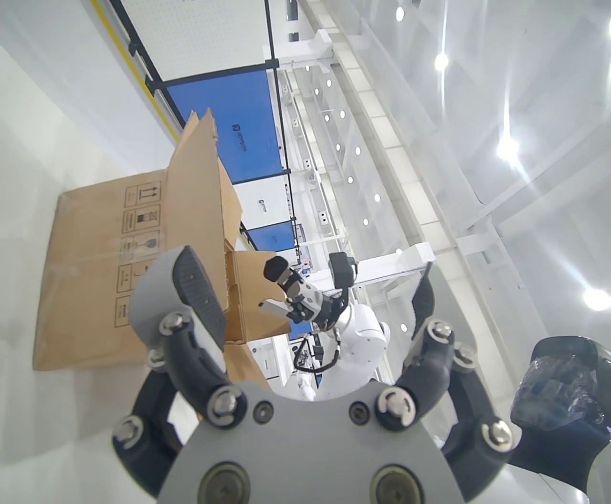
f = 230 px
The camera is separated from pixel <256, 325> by 2 ft.
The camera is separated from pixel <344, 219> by 23 ft.
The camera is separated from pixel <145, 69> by 6 ft.
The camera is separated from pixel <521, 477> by 1 ft.
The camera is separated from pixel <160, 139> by 6 ft.
